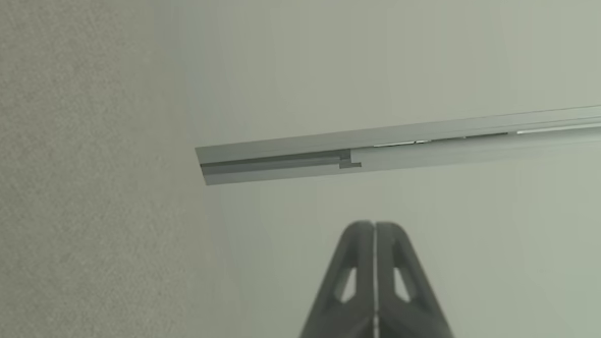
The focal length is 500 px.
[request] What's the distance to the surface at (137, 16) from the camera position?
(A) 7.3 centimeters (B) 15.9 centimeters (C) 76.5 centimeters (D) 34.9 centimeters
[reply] (D)
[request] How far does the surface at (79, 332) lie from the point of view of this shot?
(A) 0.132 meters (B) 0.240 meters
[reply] (B)
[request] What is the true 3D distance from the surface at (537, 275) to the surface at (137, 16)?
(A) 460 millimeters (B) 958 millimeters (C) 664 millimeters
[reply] (C)
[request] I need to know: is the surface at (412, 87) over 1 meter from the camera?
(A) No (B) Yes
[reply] (A)
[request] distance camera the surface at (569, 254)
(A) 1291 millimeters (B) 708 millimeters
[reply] (B)
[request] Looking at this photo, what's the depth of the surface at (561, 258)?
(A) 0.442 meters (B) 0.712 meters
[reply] (B)
